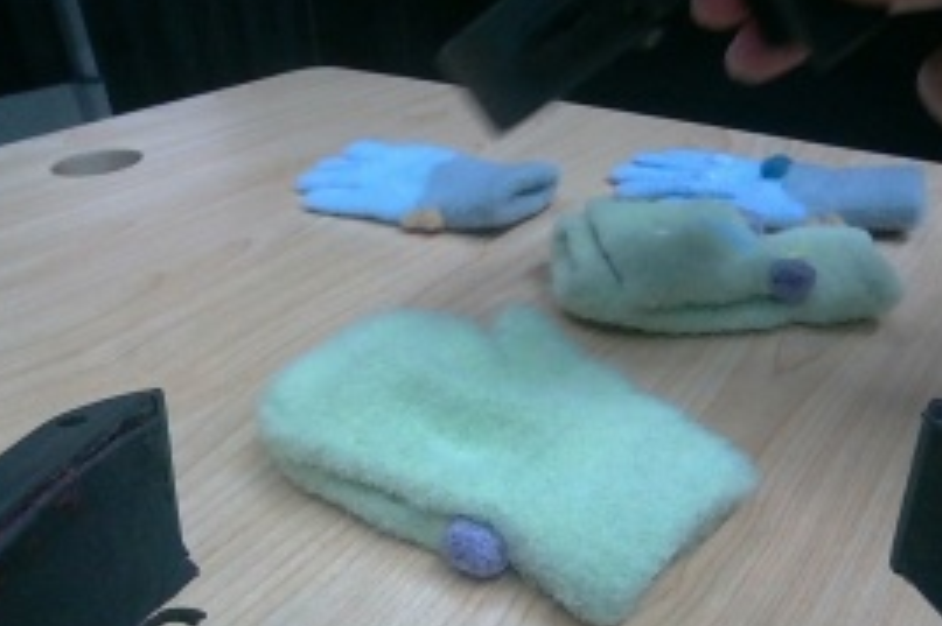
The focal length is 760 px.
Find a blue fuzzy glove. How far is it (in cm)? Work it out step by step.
Pixel: (789, 194)
Endpoints: (610, 179), (921, 201)
Size in the image = √((921 − 610)² + (201 − 179)²) = 312 px
Physical size ≈ 13.4 cm
Distance from the camera = focal length × physical size / size in the image = 760 × 13.4 / 312 = 32.6 cm
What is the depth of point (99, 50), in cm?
144.2
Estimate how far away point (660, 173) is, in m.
0.367
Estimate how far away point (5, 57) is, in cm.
138.6
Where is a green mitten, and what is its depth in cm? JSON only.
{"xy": [456, 428], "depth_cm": 18.9}
